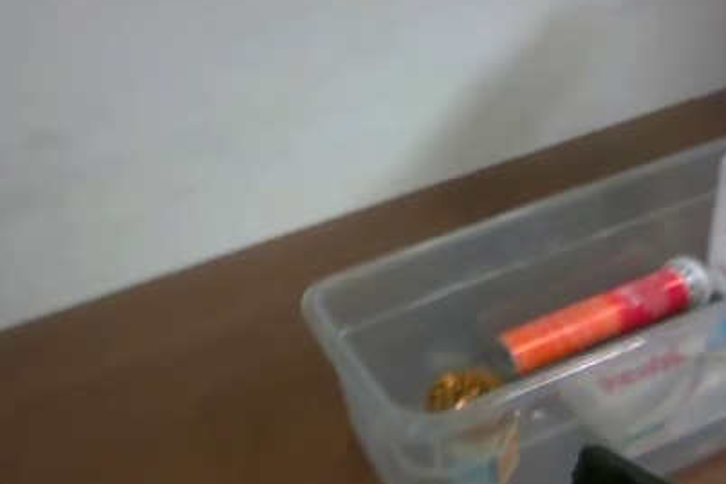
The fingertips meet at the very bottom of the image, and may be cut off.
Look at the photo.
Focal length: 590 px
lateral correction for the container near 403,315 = right
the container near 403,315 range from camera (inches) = 13.6
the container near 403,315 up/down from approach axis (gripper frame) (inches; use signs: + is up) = -4.0
